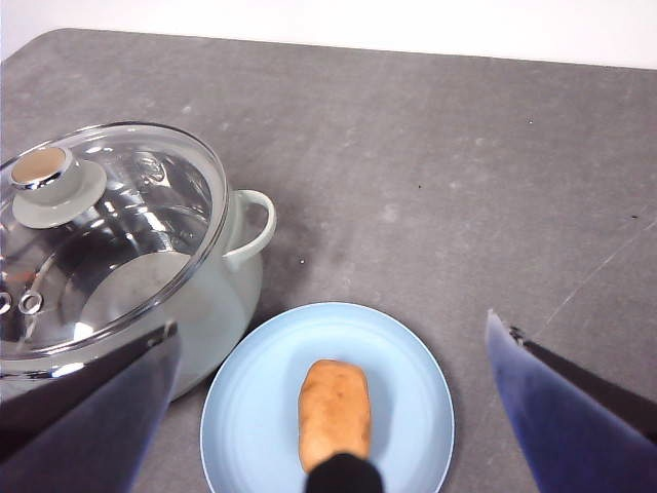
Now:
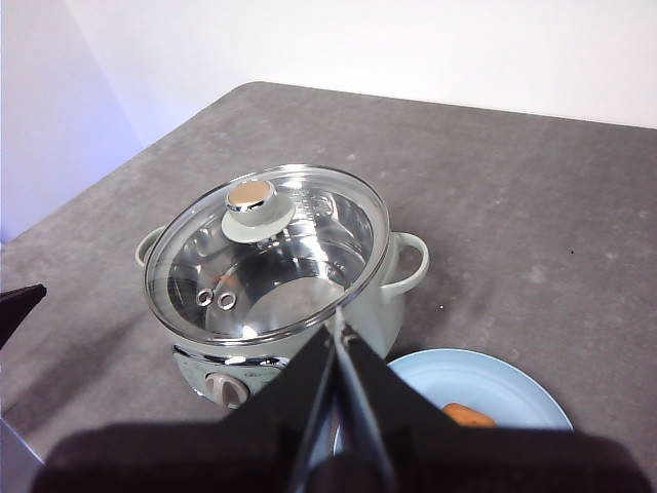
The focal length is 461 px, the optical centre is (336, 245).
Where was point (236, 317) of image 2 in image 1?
[65, 316]
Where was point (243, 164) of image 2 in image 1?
[57, 129]
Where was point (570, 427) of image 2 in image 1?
[432, 360]
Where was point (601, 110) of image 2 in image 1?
[433, 41]
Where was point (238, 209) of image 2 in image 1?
[28, 187]
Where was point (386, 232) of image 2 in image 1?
[224, 192]
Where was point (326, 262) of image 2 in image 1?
[168, 232]
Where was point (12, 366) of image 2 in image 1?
out of view
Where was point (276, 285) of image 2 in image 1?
[113, 268]
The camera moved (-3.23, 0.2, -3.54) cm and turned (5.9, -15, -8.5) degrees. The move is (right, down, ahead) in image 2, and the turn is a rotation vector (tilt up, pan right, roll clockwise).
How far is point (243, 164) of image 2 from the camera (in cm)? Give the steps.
Same point in image 1: (57, 129)
Lens distortion: small
Corrected for the turn = (57, 129) rotated by (-5.9, 15, 8.5) degrees = (220, 161)
Shift in x = 220 − 243 = -23 px
Pixels from centre = 220 − 336 = -116 px
Depth = (focal length × move right − pixels from centre × move ahead) / shift = (461 × (-3.23) − (-116) × (-3.54)) / (-23) = (-1489.03 − 410.64) / (-23) = -1899.67 / (-23) = 82.6 cm
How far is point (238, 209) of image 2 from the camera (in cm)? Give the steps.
Same point in image 1: (28, 187)
Lens distortion: small
Corrected for the turn = (28, 187) rotated by (-5.9, 15, 8.5) degrees = (188, 208)
Shift in x = 188 − 238 = -50 px
Pixels from centre = 188 − 336 = -148 px
Depth = (focal length × move right − pixels from centre × move ahead) / shift = (461 × (-3.23) − (-148) × (-3.54)) / (-50) = (-1489.03 − 523.92) / (-50) = -2012.95 / (-50) = 40.3 cm
